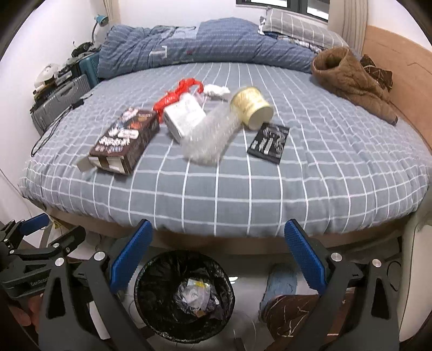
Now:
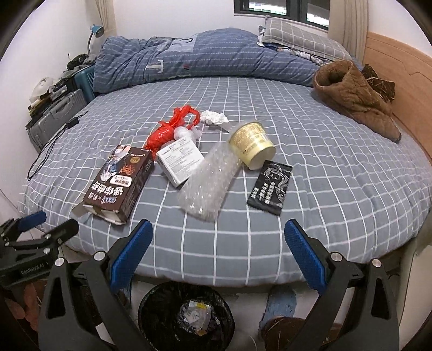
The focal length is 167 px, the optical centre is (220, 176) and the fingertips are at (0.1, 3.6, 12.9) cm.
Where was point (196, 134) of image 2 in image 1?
[200, 99]
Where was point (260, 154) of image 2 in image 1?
[259, 114]
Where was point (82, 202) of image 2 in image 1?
[88, 156]
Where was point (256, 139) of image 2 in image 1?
[255, 99]
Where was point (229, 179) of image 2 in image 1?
[230, 131]
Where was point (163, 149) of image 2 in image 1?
[169, 107]
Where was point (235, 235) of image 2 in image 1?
[236, 178]
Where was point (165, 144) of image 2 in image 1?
[171, 104]
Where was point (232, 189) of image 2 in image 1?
[233, 143]
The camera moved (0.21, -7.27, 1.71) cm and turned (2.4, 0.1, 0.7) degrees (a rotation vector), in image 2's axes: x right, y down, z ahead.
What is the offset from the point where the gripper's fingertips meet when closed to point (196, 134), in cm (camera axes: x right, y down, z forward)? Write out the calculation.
Match in image 1: (200, 99)
Lens distortion: too large to triangulate
Depth by eye ≈ 34.5 cm
Right of the camera ≈ -5.1 cm
Down from the camera ≈ -9.0 cm
From the fingertips = (right, down, depth) - fingertips = (-5.1, -9.0, 34.5) - (0.1, 3.6, 12.9) = (-5.2, -12.6, 21.6) cm
If I closed now, would that point be between the fingertips? no
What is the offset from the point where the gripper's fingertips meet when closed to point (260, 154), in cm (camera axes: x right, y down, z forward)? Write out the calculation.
Match in image 1: (259, 114)
Lens distortion: too large to triangulate
Depth by eye ≈ 29.4 cm
Right of the camera ≈ 7.4 cm
Down from the camera ≈ -3.9 cm
From the fingertips = (right, down, depth) - fingertips = (7.4, -3.9, 29.4) - (0.1, 3.6, 12.9) = (7.3, -7.5, 16.5) cm
If I closed now, would that point be between the fingertips? no
